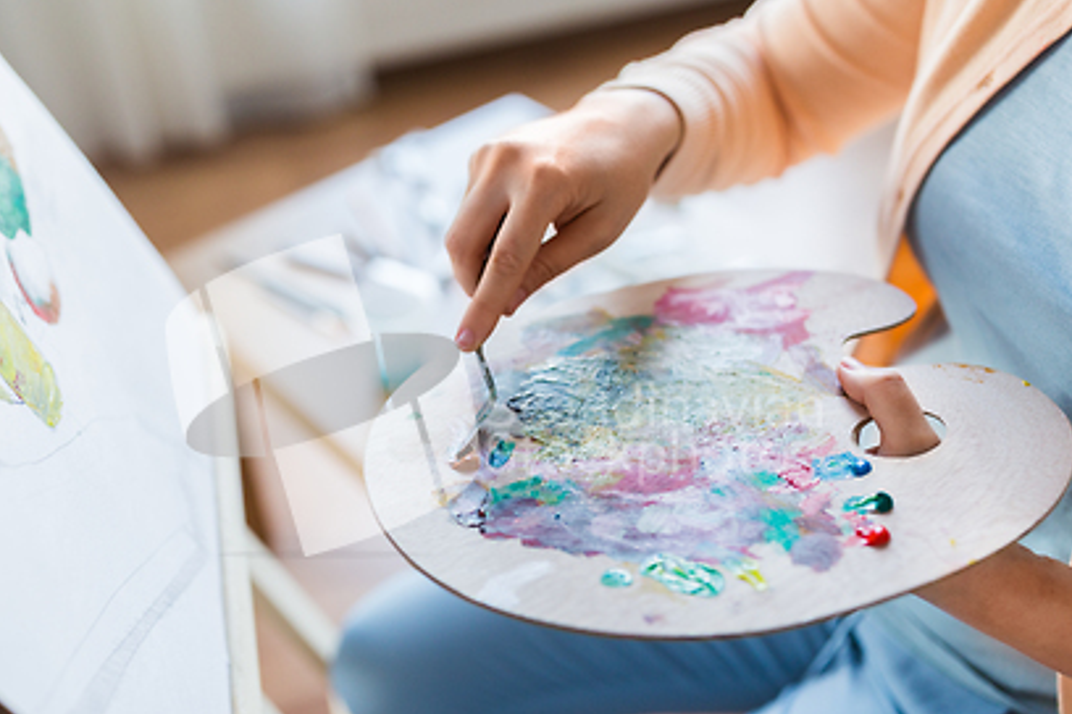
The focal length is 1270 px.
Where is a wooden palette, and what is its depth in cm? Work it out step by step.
Pixel: (750, 570)
Opposite edges: (371, 497), (1070, 444)
Span in the image = sqrt((1070 - 371)^2 + (497 - 444)^2) = 701 px
Real span: about 34.0 cm
Depth = focal length * real span / span in the image = 1270 * 34.0 / 701 = 61.6 cm
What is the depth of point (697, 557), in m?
0.593
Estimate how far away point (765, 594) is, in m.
0.564
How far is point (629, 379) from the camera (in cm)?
73.4
